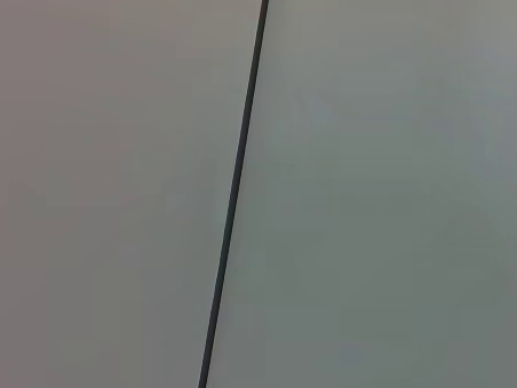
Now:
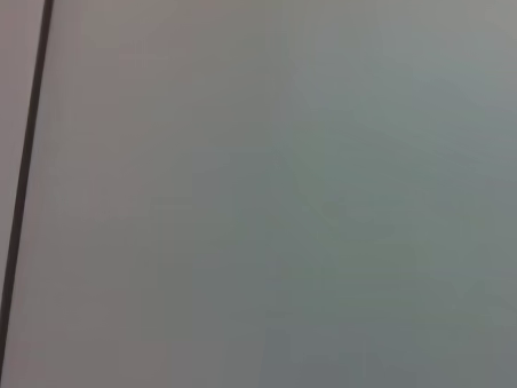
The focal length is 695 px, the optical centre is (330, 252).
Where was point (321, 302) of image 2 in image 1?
[497, 227]
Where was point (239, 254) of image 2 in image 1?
[424, 179]
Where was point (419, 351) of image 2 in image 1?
out of view
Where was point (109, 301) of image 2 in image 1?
[311, 213]
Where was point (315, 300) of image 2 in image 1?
[490, 224]
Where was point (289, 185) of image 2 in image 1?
[474, 119]
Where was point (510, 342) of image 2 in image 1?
out of view
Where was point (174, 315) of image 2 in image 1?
[364, 228]
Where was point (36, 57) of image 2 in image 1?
[264, 8]
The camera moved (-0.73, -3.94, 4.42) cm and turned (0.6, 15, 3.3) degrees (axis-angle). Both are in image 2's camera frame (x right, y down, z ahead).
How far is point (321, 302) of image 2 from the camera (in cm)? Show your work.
Match in image 1: (497, 227)
Lens distortion: small
Without the rotation = (497, 227) rotated by (-0.6, -15, -3.3) degrees = (311, 231)
Shift in y = 231 − 302 = -71 px
Pixels from centre = 231 − 252 = -21 px
Depth = (focal length × move down − pixels from centre × move ahead) / shift = (695 × (-3.94) − (-21) × 4.42) / (-71) = (-2738.3 − (-92.82)) / (-71) = -2645.48 / (-71) = 37.3 cm
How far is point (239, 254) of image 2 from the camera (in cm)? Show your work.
Match in image 1: (424, 179)
Lens distortion: small
Without the rotation = (424, 179) rotated by (-0.6, -15, -3.3) degrees = (237, 186)
Shift in y = 186 − 254 = -68 px
Pixels from centre = 186 − 252 = -66 px
Depth = (focal length × move down − pixels from centre × move ahead) / shift = (695 × (-3.94) − (-66) × 4.42) / (-68) = (-2738.3 − (-291.72)) / (-68) = -2446.58 / (-68) = 36.0 cm
